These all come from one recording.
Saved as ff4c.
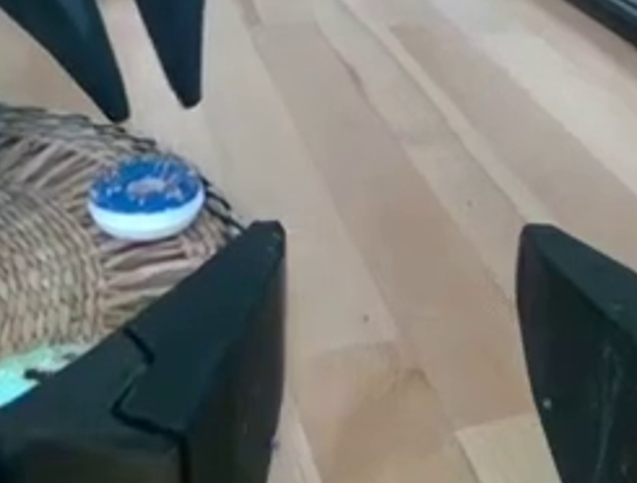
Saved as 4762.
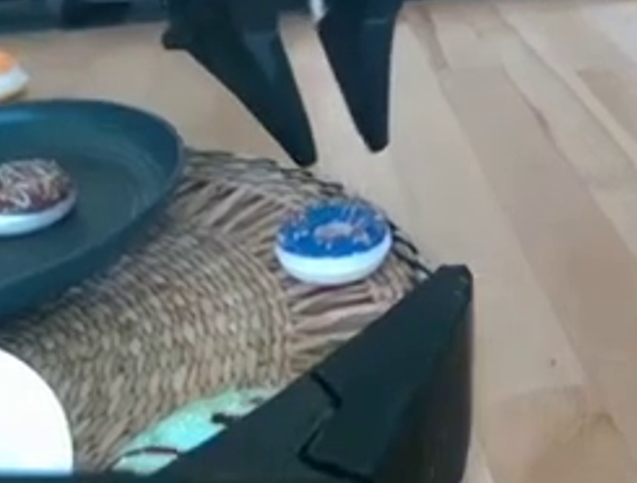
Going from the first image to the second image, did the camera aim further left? yes
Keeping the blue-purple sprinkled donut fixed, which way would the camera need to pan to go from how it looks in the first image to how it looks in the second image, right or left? left
